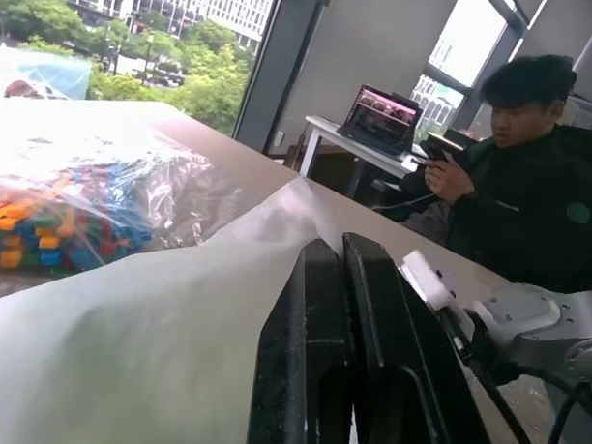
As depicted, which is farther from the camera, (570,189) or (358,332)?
(570,189)

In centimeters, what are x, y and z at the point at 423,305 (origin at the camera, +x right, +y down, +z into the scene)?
(2.2, 1.5, 6.7)

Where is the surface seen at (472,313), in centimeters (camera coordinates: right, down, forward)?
(14.3, 7.5, 30.7)

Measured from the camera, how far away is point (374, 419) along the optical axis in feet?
0.192

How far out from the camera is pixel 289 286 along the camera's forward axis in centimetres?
7.6

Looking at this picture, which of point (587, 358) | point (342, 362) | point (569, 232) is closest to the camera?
point (342, 362)

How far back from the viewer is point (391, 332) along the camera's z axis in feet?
0.198

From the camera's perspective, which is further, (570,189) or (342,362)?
(570,189)

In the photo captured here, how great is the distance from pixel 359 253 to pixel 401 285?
13 mm

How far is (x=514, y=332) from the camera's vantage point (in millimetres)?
290

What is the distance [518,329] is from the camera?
29.0 centimetres

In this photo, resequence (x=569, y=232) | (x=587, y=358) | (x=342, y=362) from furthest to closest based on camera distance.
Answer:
1. (x=569, y=232)
2. (x=587, y=358)
3. (x=342, y=362)

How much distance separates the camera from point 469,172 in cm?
96.5

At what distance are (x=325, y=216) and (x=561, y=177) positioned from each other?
3.317ft

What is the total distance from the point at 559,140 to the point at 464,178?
263 millimetres

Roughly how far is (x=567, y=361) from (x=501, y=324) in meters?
0.049

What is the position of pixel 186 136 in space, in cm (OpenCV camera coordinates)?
(-22.3, -17.3, 77.9)

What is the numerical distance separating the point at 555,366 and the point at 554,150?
81.6 centimetres

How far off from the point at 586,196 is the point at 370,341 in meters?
1.057

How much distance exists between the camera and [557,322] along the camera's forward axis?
0.929ft

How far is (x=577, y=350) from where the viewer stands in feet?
0.885

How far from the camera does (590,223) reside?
0.868 meters
